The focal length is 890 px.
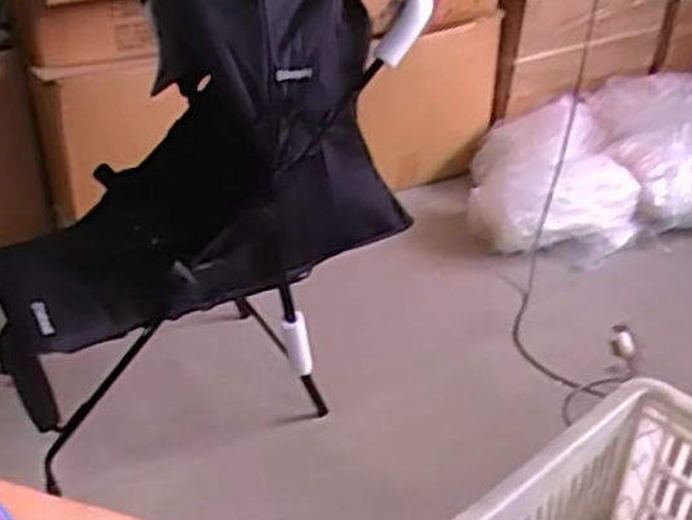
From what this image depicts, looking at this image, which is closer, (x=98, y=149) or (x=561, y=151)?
(x=98, y=149)

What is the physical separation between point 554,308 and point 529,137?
0.34m

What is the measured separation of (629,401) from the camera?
0.66 m

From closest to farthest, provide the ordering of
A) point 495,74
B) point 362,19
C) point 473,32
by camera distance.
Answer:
point 362,19, point 473,32, point 495,74

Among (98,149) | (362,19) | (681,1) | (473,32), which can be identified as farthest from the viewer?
(681,1)

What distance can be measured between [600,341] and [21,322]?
3.318ft

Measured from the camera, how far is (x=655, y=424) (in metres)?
0.68

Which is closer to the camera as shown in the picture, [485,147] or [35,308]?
[35,308]

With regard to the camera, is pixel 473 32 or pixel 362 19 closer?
pixel 362 19

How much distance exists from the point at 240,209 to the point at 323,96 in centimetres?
18.8

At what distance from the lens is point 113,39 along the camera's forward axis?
3.818 ft

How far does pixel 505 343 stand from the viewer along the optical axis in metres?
1.59

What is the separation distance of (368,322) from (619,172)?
593 mm

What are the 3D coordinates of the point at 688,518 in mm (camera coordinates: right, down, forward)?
(261, 197, 688)

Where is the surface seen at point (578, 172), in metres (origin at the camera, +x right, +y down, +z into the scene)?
(0.438, -0.166, 1.690)

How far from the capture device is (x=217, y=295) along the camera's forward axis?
1.22m

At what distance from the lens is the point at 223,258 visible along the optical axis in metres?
1.18

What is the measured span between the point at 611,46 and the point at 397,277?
681 mm

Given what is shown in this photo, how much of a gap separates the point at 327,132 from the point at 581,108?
0.83 metres

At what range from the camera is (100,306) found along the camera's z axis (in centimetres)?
114.6

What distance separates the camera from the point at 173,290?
1.16 metres

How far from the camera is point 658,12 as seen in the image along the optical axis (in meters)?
1.99

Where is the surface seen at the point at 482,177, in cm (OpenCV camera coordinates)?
(26.2, -15.9, 171.6)
